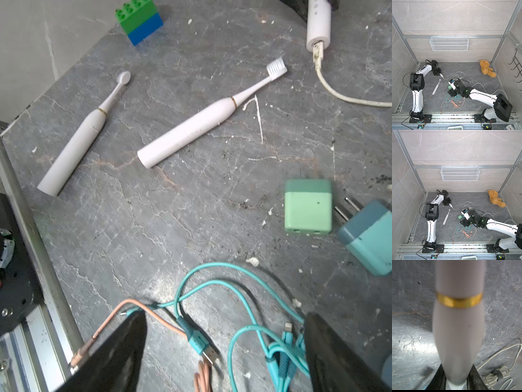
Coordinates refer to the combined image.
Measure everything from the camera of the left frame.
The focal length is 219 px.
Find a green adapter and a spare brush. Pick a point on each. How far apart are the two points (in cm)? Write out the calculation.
Green adapter: at (307, 211), depth ≈ 19.6 cm
Spare brush: at (84, 132), depth ≈ 32.0 cm
Offset across the image ≈ 29.7 cm
Depth offset = 32.0 - 19.6 = 12.4 cm
Total distance = √(offset across the image² + depth offset²) = √(29.7² + 12.4²) = 32.2 cm
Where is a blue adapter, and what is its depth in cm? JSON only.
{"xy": [378, 237], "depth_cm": 17.6}
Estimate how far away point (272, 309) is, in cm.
20.4
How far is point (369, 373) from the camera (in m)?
0.06
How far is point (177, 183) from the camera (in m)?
0.27
